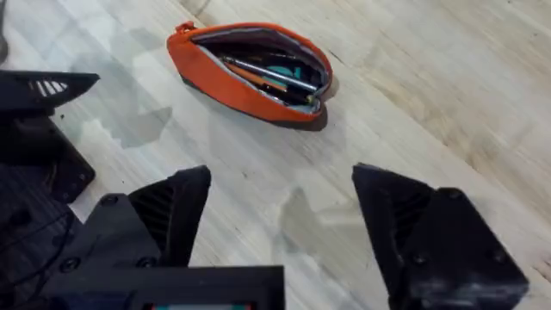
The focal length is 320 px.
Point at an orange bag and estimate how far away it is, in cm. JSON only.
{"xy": [213, 76], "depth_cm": 40.1}
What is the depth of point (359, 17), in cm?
44.0
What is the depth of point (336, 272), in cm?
41.4
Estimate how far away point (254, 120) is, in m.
0.456
